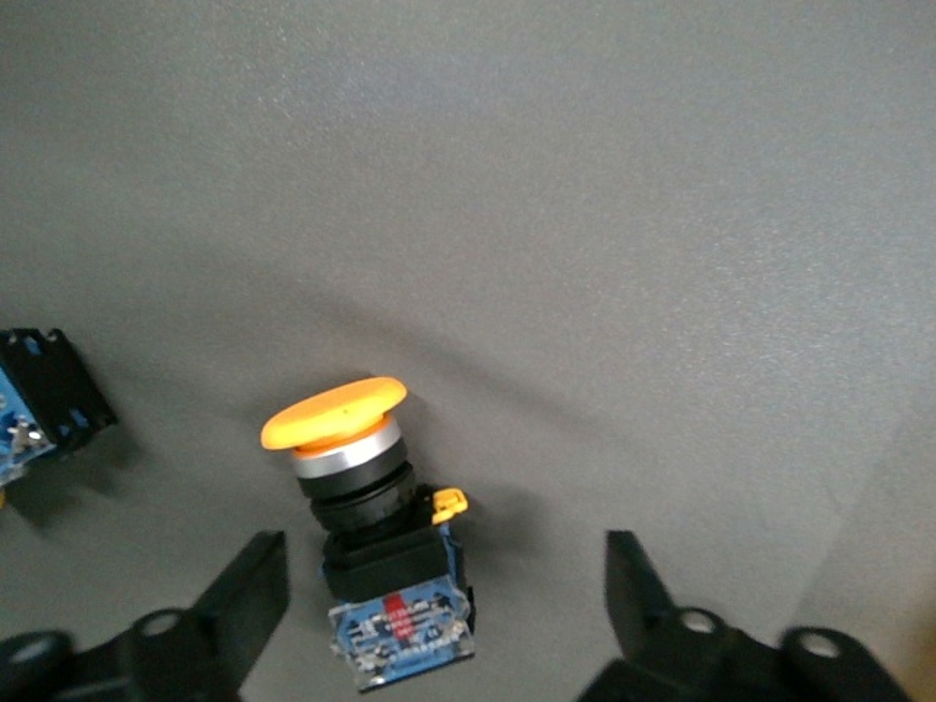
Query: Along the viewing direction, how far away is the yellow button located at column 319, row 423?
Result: Roughly 0.141 meters from the viewpoint.
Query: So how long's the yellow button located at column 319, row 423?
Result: It's 0.039 meters long.
